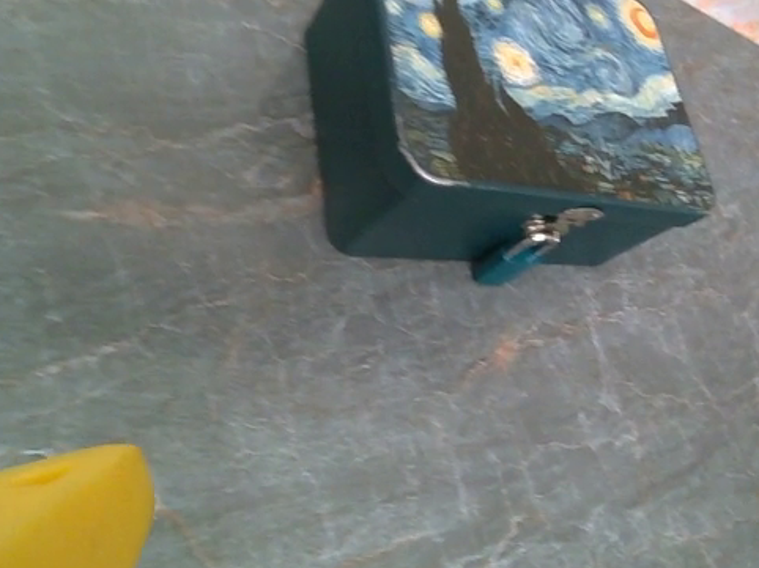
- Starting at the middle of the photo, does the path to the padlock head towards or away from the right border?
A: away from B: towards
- B
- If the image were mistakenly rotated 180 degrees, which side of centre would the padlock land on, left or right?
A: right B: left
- B
